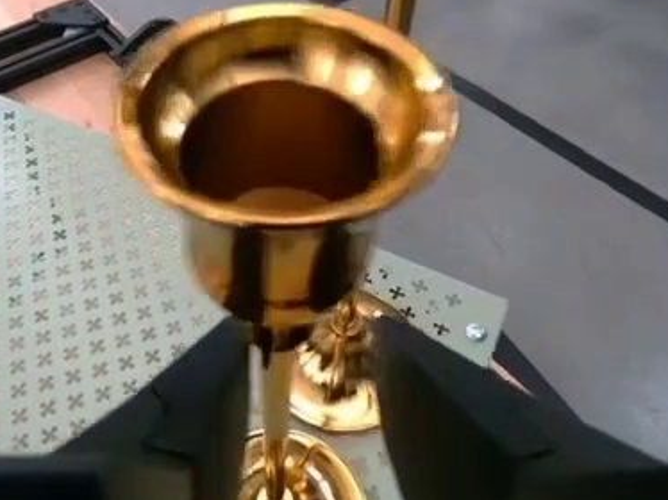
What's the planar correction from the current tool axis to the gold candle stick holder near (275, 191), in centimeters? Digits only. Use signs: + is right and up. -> (-0.9, 3.2)
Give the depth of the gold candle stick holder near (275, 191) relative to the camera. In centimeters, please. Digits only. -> 9.1
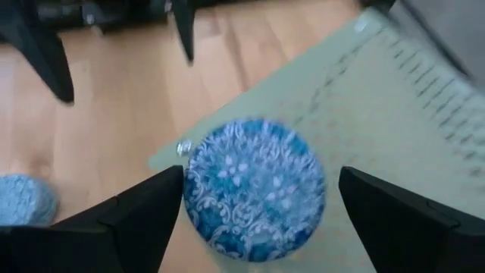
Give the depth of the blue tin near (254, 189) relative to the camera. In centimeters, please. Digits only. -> 9.5
